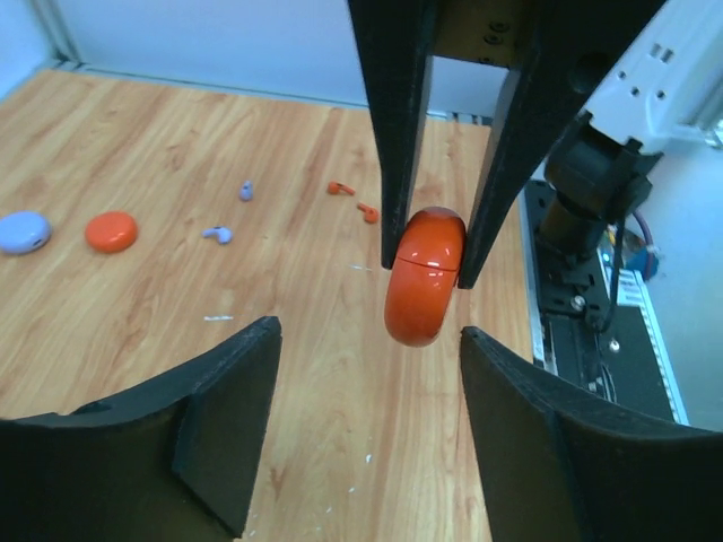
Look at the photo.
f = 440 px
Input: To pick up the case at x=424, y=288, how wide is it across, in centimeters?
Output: 2.0
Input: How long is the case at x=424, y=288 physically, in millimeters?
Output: 46
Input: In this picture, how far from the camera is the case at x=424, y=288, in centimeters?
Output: 13.2
